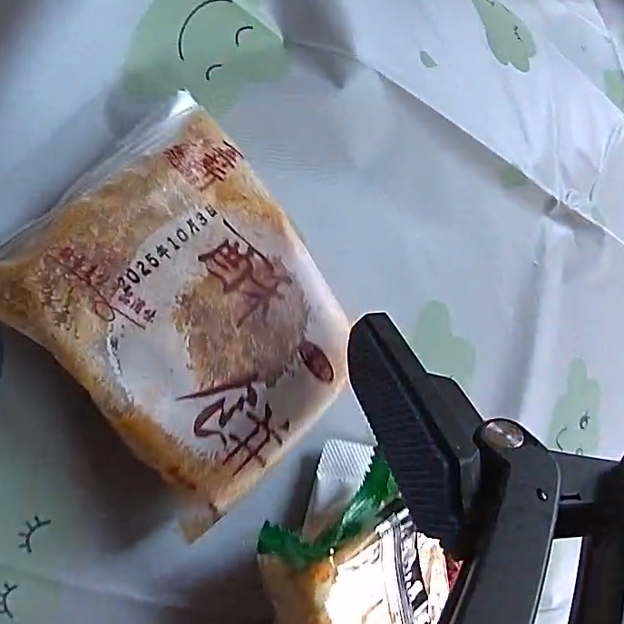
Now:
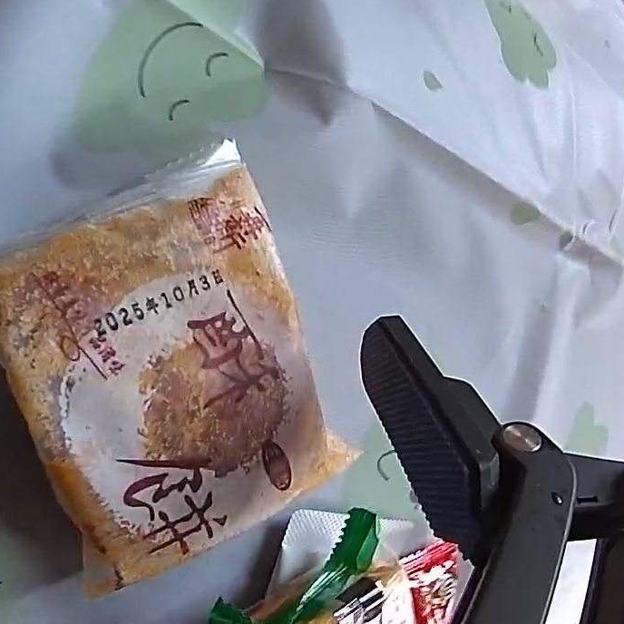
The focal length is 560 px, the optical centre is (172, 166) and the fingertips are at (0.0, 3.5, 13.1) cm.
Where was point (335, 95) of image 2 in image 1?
[345, 64]
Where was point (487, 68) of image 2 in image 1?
[475, 52]
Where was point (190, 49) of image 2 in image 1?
[222, 21]
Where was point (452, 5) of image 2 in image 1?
out of view
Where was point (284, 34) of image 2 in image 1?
[299, 11]
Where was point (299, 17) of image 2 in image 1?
out of view
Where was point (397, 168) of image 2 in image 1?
[400, 129]
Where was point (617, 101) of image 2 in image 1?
[593, 89]
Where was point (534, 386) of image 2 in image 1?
[530, 338]
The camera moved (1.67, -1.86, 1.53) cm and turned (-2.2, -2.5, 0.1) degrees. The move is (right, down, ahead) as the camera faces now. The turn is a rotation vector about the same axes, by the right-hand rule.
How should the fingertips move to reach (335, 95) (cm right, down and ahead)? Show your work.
Match in image 1: (345, 64)
Lens distortion: small
With the camera's turn undone = (345, 64) rotated by (2.2, 2.5, -0.1) degrees = (373, 40)
Shift in y = 40 - 95 = -55 px
Pixels from centre = 40 - 166 = -126 px
Depth = (focal length * move down - pixels from centre * move ahead) / shift = (560 * (-1.86) - (-126) * 1.53) / (-55) = (-1041.6 - (-192.78)) / (-55) = -848.82 / (-55) = 15.4 cm
Right of the camera = (x - centre x) * depth / focal length = (335 - 172) * 15.4 / 560 = 4.5 cm
Down from the camera = (y - centre y) * depth / focal length = (95 - 166) * 15.4 / 560 = -2.0 cm
Offset = (right, down, depth) - fingertips = (4.5, -2.0, 15.4) - (0.0, 3.5, 13.1) = (4.5, -5.5, 2.3) cm
If I closed now, would that point be between the fingertips? no
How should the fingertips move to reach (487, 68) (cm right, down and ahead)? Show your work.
Match in image 1: (475, 52)
Lens distortion: too large to triangulate
Depth ~ 17.2 cm
Right of the camera ~ 11.1 cm
Down from the camera ~ -3.4 cm
Offset = (right, down, depth) - fingertips = (11.1, -3.4, 17.2) - (0.0, 3.5, 13.1) = (11.1, -6.9, 4.1) cm
If I closed now, would that point be between the fingertips? no
